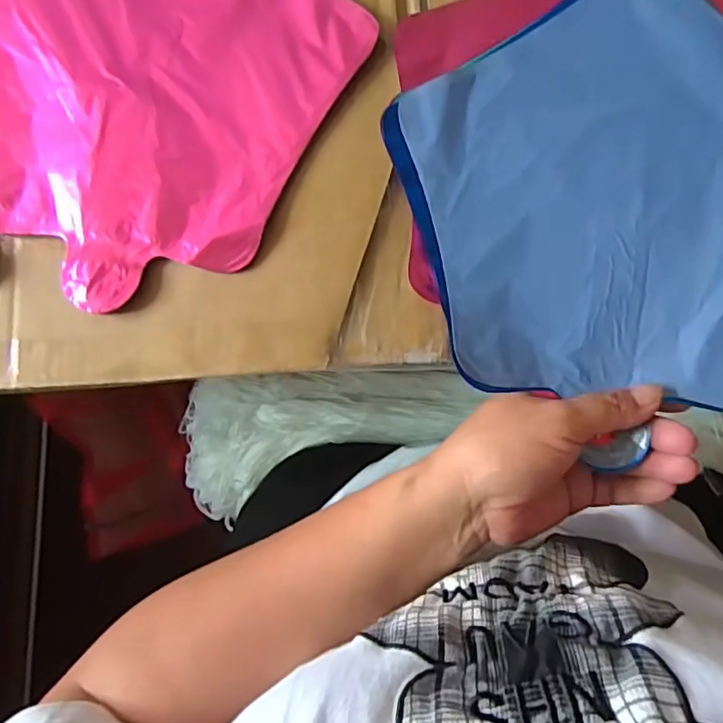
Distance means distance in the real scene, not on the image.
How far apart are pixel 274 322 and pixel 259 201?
6.8 cm

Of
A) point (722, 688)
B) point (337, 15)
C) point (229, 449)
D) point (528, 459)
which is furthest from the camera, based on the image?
point (229, 449)

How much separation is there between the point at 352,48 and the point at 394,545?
268 millimetres

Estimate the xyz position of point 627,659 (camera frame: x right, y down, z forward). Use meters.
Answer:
(0.089, 0.099, 0.182)

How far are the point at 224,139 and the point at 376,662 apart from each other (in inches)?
10.81

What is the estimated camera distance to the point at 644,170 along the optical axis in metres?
0.279

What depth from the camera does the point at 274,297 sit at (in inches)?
12.31

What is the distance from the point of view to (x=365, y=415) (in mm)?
509

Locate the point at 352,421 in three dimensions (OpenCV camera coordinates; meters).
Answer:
(-0.005, 0.052, 0.510)

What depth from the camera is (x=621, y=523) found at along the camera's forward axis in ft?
1.192

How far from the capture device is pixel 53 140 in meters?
0.345

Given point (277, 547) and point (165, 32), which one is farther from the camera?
point (165, 32)

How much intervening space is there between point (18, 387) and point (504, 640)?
0.956ft

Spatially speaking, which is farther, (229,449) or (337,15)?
(229,449)

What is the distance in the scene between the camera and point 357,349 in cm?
30.7

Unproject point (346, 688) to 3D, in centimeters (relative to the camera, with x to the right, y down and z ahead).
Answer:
(-0.3, 11.0, 19.8)

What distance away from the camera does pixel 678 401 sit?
26.2 centimetres

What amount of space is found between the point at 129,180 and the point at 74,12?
0.116 m

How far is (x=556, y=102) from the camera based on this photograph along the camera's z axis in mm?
288

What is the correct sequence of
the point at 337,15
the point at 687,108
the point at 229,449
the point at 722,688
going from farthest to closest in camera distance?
the point at 229,449, the point at 337,15, the point at 687,108, the point at 722,688

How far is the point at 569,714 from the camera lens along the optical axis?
0.169 meters

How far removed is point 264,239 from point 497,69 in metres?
0.161
